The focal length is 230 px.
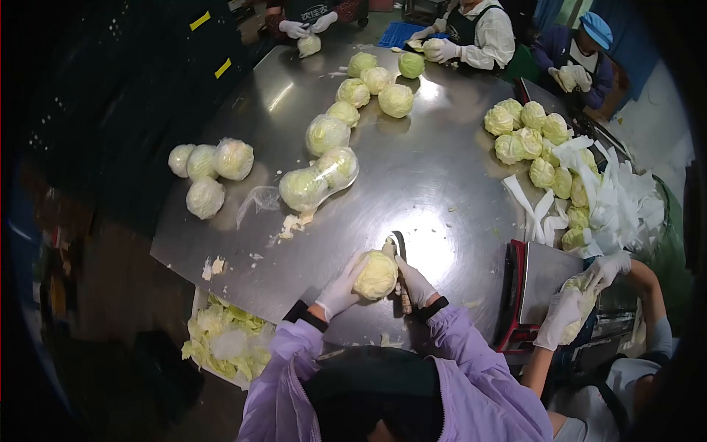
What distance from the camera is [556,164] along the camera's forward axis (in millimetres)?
596

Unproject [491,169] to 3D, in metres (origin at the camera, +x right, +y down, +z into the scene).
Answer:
(0.478, -0.173, 0.685)

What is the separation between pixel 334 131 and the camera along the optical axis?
59.6cm

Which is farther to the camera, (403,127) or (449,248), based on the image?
(403,127)

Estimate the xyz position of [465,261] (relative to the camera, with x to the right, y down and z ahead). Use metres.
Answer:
(0.304, 0.122, 0.569)

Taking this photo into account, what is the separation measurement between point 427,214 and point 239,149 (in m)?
0.592

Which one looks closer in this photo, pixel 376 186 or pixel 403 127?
pixel 376 186

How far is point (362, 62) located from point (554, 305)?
3.223 ft

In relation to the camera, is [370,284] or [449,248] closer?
[370,284]

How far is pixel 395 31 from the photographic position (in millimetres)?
2059

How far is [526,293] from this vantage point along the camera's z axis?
1.399 ft

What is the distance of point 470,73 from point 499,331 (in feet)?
3.796

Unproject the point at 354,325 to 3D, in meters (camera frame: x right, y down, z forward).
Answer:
(-0.004, 0.275, 0.531)

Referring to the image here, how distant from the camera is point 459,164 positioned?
68.2 cm

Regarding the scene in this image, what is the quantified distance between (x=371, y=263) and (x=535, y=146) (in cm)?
71.7

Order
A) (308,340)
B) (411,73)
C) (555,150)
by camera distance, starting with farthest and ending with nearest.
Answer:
(411,73)
(555,150)
(308,340)

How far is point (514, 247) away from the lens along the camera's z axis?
1.759 ft

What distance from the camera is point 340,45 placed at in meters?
0.979

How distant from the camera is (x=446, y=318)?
0.395m

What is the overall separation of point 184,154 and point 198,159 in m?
0.145

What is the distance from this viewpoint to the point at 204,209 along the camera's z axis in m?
0.576

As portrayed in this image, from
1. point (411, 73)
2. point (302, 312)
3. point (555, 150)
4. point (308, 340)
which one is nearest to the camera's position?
point (308, 340)

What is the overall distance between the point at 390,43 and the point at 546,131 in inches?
84.39
